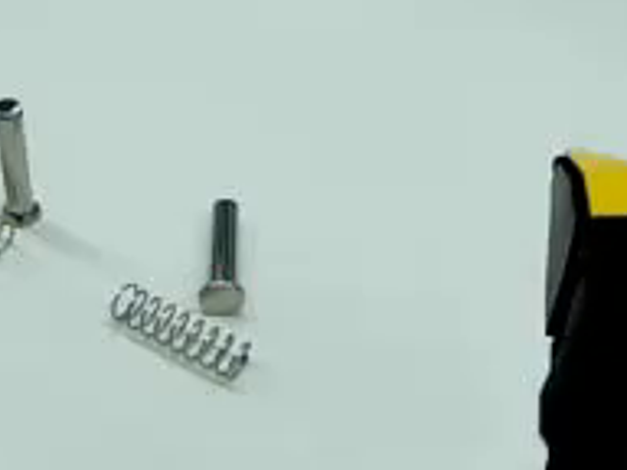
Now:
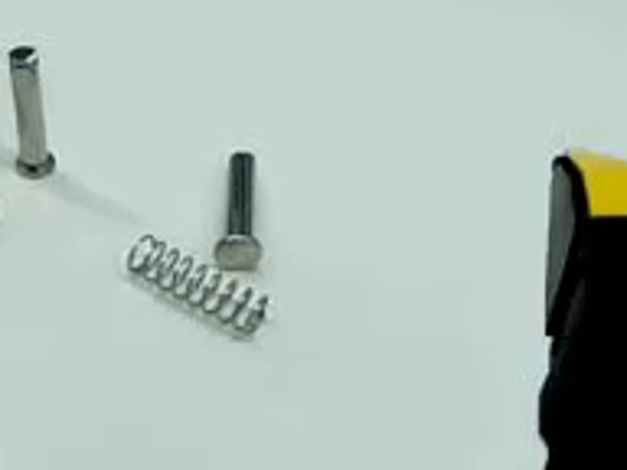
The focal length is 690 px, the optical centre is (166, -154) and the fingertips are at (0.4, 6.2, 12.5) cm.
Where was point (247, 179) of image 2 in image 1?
[230, 226]
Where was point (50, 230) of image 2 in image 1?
[37, 276]
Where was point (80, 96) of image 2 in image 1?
[61, 148]
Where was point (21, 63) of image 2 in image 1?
[5, 115]
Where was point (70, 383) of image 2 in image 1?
[57, 425]
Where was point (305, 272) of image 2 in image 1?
[288, 316]
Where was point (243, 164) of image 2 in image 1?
[226, 211]
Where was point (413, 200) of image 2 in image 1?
[394, 243]
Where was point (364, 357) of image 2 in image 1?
[346, 397]
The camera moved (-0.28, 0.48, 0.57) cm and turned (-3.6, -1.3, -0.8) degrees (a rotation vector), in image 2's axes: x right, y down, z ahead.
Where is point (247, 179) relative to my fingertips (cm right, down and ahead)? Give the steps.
Same point in image 1: (230, 226)
Lens distortion: too large to triangulate
Estimated depth ≈ 24.1 cm
Right of the camera ≈ 3.1 cm
Down from the camera ≈ 12.8 cm
Offset = (right, down, depth) - fingertips = (3.1, 12.8, 24.1) - (0.4, 6.2, 12.5) = (2.7, 6.6, 11.6) cm
If I closed now, would that point be between the fingertips? no
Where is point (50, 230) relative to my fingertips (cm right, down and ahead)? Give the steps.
Same point in image 1: (37, 276)
Lens distortion: too large to triangulate
Estimated depth ≈ 23.0 cm
Right of the camera ≈ -4.4 cm
Down from the camera ≈ 14.6 cm
Offset = (right, down, depth) - fingertips = (-4.4, 14.6, 23.0) - (0.4, 6.2, 12.5) = (-4.8, 8.4, 10.5) cm
If I closed now, would that point be between the fingertips? no
